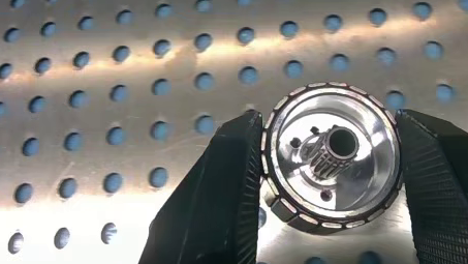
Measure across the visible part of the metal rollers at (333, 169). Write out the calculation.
Actual size ≈ 3.8 cm
Endpoints: (320, 83), (342, 229)
Apparent size = √((342 - 320)² + (229 - 83)²) = 148 px
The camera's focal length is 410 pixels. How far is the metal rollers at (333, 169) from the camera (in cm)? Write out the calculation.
Distance = focal length · actual size / apparent size = 410 · 3.8 / 148 = 10.5 cm
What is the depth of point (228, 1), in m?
0.172
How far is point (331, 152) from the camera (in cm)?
10.2
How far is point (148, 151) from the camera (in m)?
0.150
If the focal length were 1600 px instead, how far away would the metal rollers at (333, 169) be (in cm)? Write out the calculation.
Distance = focal length · actual size / apparent size = 1600 · 3.8 / 148 = 41.1 cm
